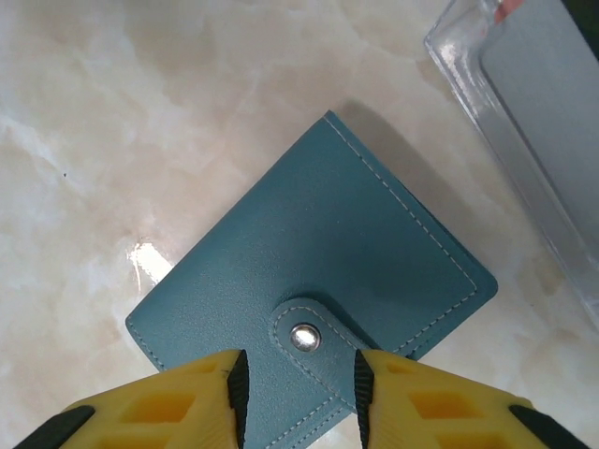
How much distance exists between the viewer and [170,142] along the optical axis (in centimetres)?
13.5

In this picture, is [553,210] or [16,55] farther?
[16,55]

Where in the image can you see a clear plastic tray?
[468, 84]

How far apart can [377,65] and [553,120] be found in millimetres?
54

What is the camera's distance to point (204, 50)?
5.05 inches

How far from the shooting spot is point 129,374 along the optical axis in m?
0.152

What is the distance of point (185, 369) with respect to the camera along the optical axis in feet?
0.255

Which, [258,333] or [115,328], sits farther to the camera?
[115,328]

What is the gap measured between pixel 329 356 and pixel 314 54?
0.099 m

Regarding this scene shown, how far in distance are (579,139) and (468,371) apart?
0.272 ft

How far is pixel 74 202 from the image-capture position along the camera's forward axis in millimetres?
145

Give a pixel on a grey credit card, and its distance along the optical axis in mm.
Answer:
[547,103], 93 mm

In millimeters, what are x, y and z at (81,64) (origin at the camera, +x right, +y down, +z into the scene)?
(-81, -62, 136)

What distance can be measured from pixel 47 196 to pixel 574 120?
0.588 ft

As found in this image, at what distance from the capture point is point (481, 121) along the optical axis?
11.6cm

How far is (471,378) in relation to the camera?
0.129 metres

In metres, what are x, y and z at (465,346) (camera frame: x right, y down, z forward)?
(0.058, 0.041, 0.128)

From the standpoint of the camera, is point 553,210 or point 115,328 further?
point 115,328

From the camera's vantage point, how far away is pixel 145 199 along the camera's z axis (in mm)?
140

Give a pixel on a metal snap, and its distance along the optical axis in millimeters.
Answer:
(302, 338), 115 millimeters
